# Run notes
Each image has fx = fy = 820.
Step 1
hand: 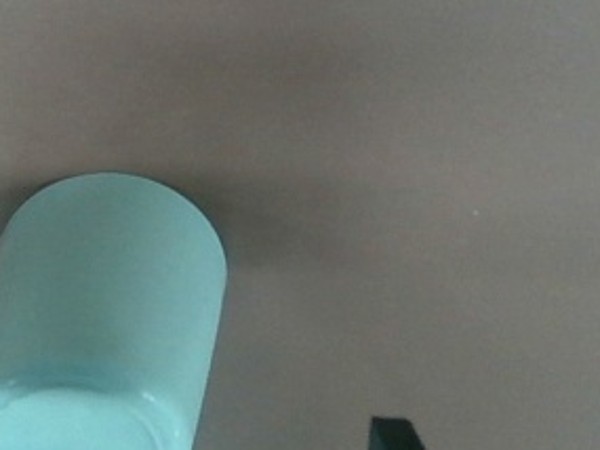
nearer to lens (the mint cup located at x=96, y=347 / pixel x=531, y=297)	The mint cup located at x=96, y=347
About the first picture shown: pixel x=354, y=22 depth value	9.3 inches
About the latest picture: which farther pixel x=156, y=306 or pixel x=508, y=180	Pixel x=508, y=180
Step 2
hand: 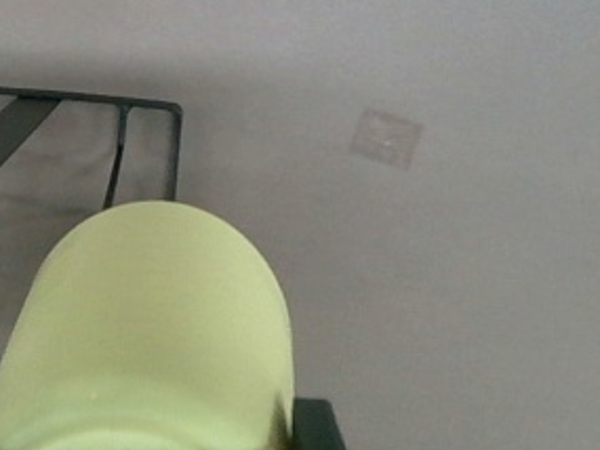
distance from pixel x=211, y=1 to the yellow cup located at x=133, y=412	10.6 inches
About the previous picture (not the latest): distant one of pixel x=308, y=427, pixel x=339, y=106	Pixel x=308, y=427
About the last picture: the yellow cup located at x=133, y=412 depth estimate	5.0 inches
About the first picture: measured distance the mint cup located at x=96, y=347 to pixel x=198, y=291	2.0 inches
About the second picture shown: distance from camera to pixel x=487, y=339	16.8 inches
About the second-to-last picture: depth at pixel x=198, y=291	9.3 inches
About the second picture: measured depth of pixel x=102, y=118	14.6 inches
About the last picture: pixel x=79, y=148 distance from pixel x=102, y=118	0.7 inches
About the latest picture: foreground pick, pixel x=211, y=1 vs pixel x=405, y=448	Pixel x=211, y=1
